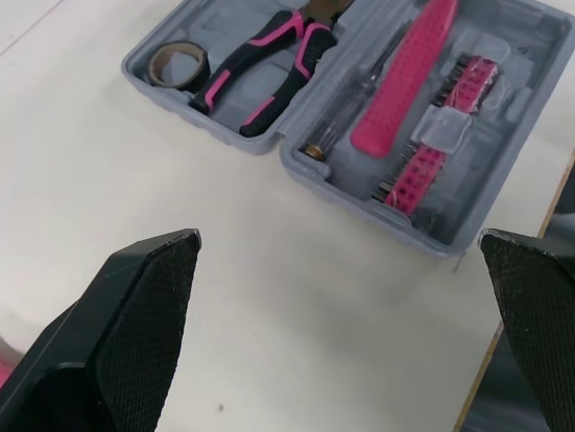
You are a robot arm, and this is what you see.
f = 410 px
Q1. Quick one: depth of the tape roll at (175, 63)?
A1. 29cm

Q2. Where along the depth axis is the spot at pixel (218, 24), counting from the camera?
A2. 30cm

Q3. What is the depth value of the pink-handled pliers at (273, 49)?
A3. 28cm

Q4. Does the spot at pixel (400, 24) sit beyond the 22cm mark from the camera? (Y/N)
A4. Y

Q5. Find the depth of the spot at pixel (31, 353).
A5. 6cm

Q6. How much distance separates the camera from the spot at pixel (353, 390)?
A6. 21cm

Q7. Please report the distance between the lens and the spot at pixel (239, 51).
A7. 28cm

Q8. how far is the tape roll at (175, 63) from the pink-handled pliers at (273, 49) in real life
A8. 7cm

